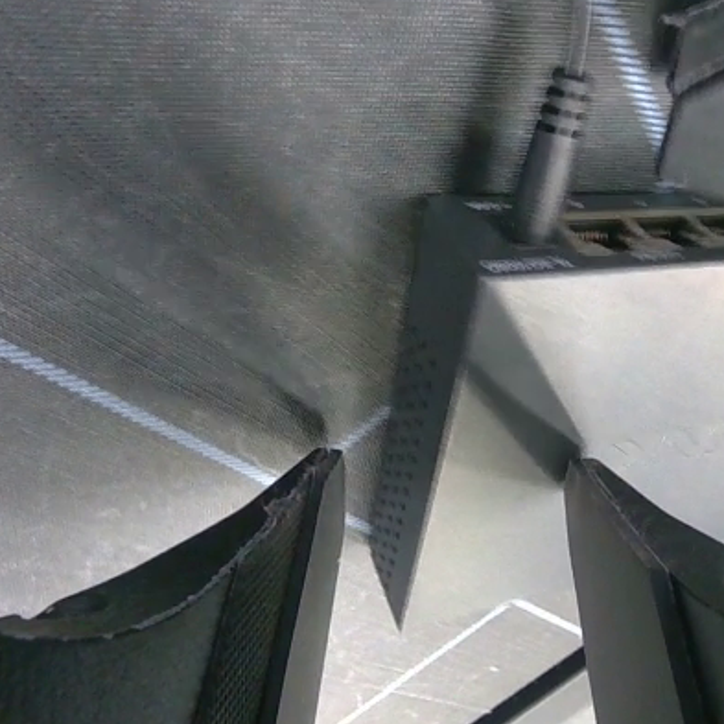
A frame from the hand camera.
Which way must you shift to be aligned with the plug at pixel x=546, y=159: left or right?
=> right
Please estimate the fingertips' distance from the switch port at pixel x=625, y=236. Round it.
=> 0.06 meters
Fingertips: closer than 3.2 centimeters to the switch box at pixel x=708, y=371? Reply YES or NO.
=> NO
